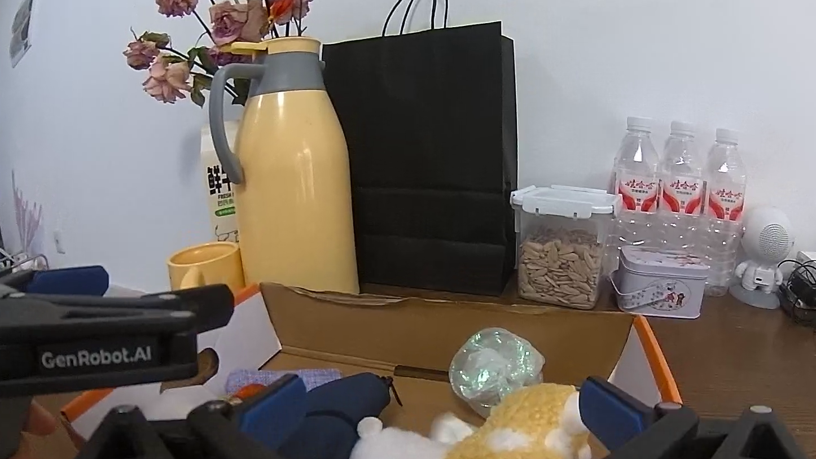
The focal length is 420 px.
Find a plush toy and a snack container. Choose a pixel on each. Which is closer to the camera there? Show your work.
Plush toy: at (529, 446), depth ≈ 16.9 cm
Snack container: at (561, 222), depth ≈ 45.0 cm
Comparison: 16.9 < 45.0
Closer: plush toy
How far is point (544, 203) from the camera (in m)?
0.443
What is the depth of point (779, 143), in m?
0.438
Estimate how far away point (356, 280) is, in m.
0.502
